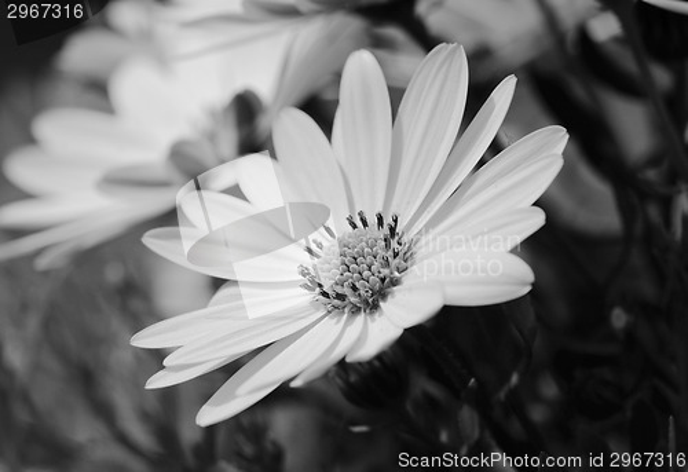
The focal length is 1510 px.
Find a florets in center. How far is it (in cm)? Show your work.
Position in the image: (358, 264)
Endpoints: (314, 293), (403, 236)
Apparent size = √((403 - 314)² + (293 - 236)²) = 106 px
Actual size ≈ 1.4 cm
Distance from the camera = focal length × actual size / apparent size = 1510 × 1.4 / 106 = 19.9 cm
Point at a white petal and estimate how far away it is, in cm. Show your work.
Position in the image: (427, 127)
Endpoints: (402, 222), (453, 44)
Apparent size = √((453 - 402)² + (222 - 44)²) = 185 px
Actual size ≈ 2.2 cm
Distance from the camera = focal length × actual size / apparent size = 1510 × 2.2 / 185 = 18.0 cm
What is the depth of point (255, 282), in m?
0.193
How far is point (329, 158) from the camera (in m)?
0.190
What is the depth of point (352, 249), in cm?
20.4
